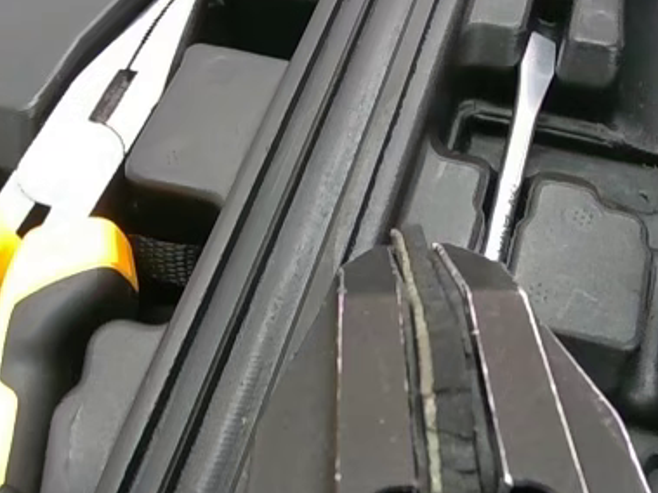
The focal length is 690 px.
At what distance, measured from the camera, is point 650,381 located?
99mm

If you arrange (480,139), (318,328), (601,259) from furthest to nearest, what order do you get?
1. (480,139)
2. (601,259)
3. (318,328)

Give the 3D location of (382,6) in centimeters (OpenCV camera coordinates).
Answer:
(1.0, -4.3, 12.3)

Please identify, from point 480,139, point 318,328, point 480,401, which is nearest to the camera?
point 480,401

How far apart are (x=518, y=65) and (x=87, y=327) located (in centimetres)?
8.8

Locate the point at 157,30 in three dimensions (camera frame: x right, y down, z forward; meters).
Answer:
(-0.032, -0.041, 0.133)

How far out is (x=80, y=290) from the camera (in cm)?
10.6

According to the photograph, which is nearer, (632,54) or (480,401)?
(480,401)

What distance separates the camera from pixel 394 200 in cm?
10.8

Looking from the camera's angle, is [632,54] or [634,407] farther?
[632,54]

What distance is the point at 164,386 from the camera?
95 mm

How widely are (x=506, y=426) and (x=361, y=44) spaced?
0.080m

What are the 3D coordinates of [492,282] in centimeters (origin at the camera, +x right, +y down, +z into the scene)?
(2.1, 0.4, 8.5)

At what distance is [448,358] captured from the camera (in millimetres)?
66

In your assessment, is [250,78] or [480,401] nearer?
[480,401]

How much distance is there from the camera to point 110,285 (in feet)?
0.355

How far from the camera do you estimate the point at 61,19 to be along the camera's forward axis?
0.440 ft

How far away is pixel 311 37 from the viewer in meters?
0.120

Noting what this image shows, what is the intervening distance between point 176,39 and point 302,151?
39 mm

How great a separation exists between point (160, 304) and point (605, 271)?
73 millimetres

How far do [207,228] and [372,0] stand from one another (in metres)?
0.050

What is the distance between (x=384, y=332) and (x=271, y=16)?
0.089 metres

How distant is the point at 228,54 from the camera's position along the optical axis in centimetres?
12.8
